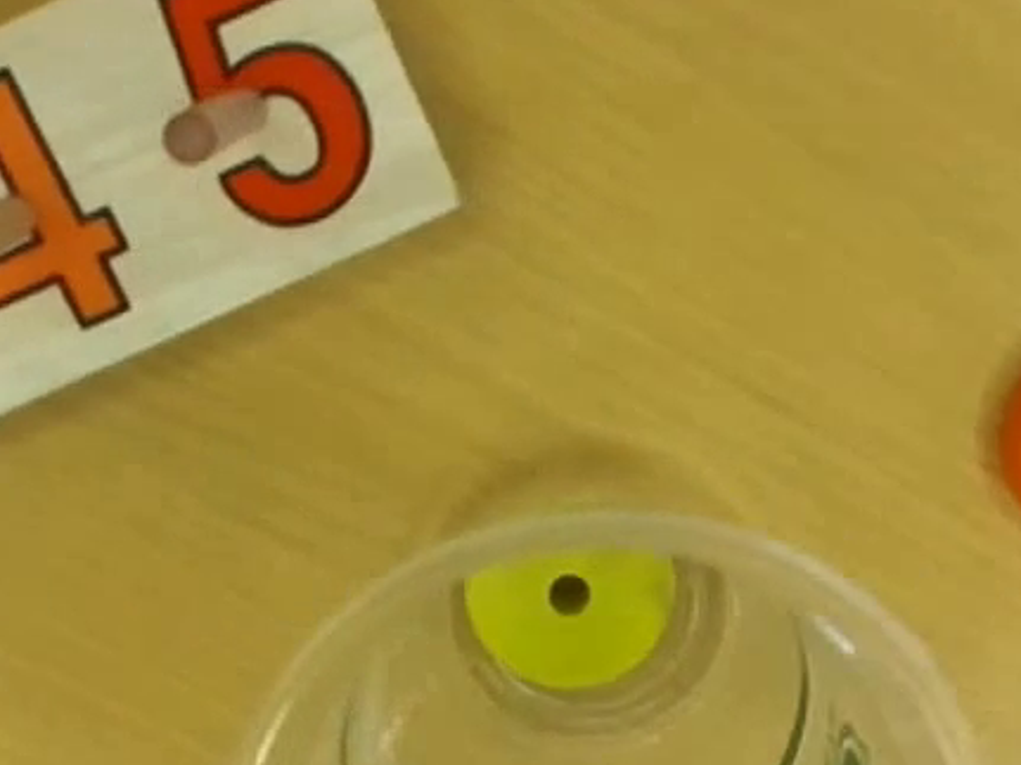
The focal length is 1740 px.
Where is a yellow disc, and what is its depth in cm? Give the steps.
Pixel: (572, 612)
Edge pixels: (470, 621), (669, 621)
Span in pixels = 669 - 470 = 199 px
Physical span ≈ 3.6 cm
Depth = focal length · physical span / span in pixels = 1740 · 3.6 / 199 = 31.5 cm
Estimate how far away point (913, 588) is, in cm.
31.8
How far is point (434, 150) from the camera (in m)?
0.279
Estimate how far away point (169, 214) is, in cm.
28.1
